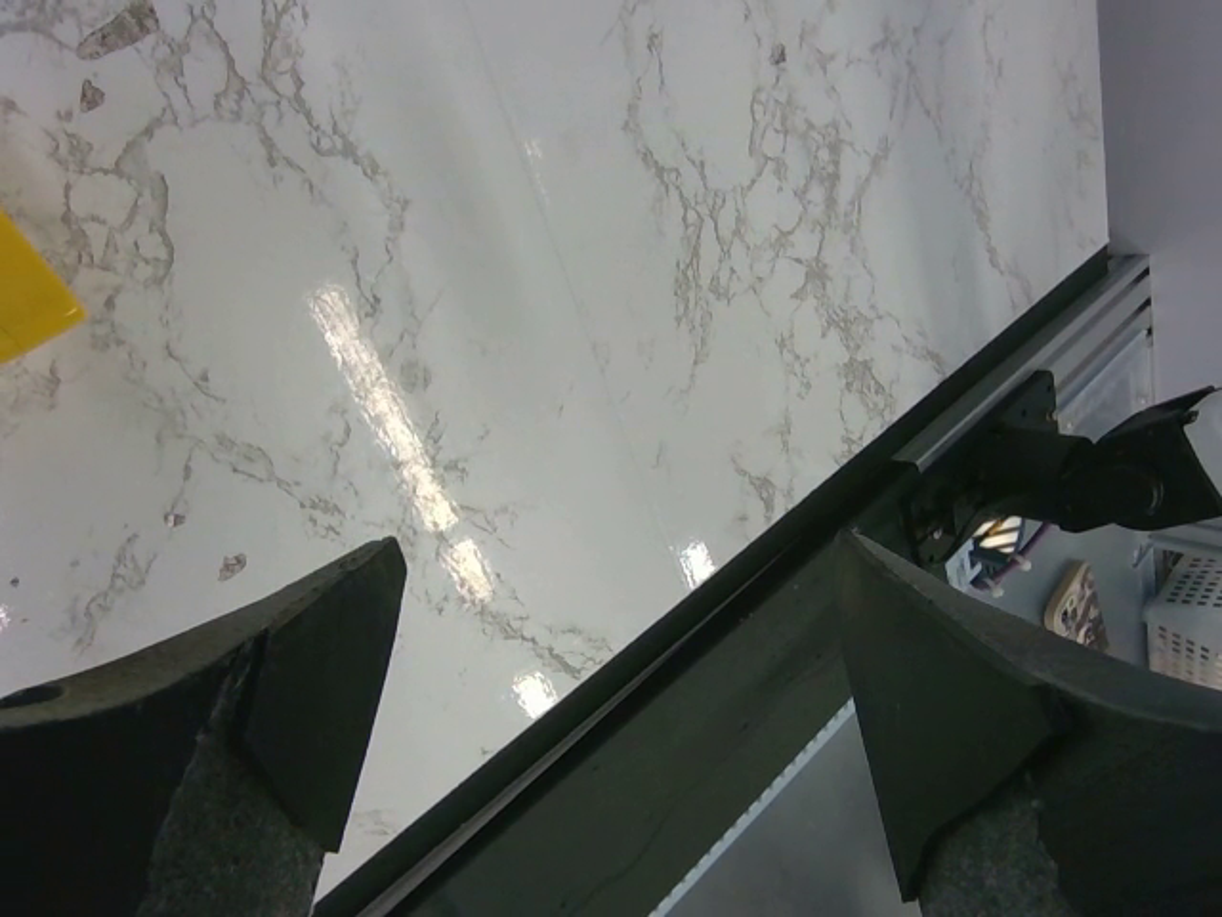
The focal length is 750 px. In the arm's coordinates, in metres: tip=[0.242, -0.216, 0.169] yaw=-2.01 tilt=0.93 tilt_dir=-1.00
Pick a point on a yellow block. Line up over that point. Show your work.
Yellow block: pixel (29, 287)
Going straight down, the gripper lands at: (369, 464)
Gap right in the picture ≈ -0.093 m
Gap up in the picture ≈ 0.055 m
Picture right, in the arm's axes = (cos(yaw), sin(yaw)) = (cos(-2.01), sin(-2.01)) = (-0.425, -0.905)
Picture up, in the arm's axes = (-sin(yaw), cos(yaw)) = (0.905, -0.425)
Move = gap right · picture right + gap up · picture up = -0.093 · (-0.425, -0.905) + 0.055 · (0.905, -0.425) = (0.089, 0.061) m
Goal = tip + move = (0.242, -0.216) + (0.089, 0.061) = (0.331, -0.155) m
Length of the move = √(0.089² + 0.061²) = 0.108 m
Lined up already (within 0.02 m)? 0.108 ≥ 0.02, so no
